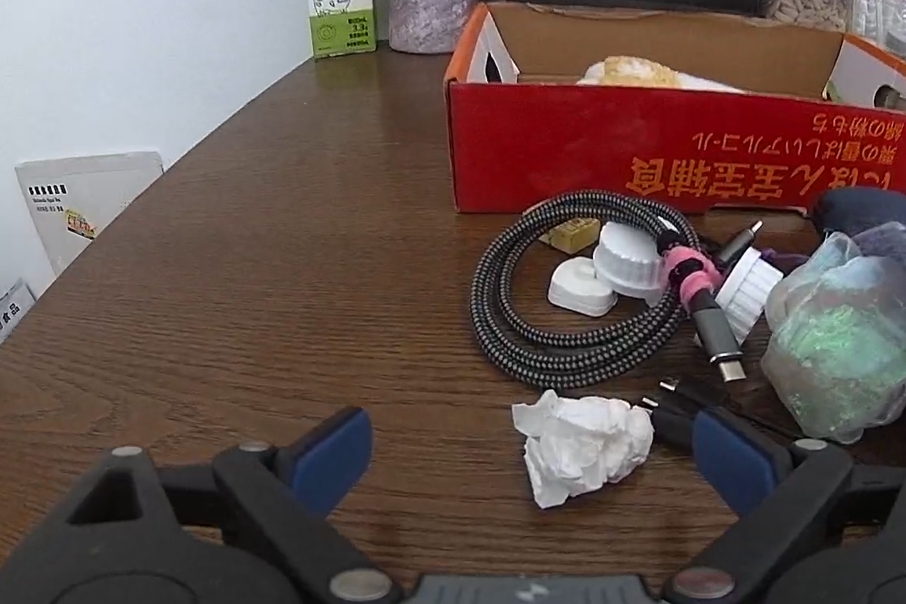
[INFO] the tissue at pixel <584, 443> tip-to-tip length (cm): 4.0
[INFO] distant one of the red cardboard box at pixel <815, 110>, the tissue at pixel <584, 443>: red cardboard box
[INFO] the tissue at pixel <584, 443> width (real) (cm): 2.7
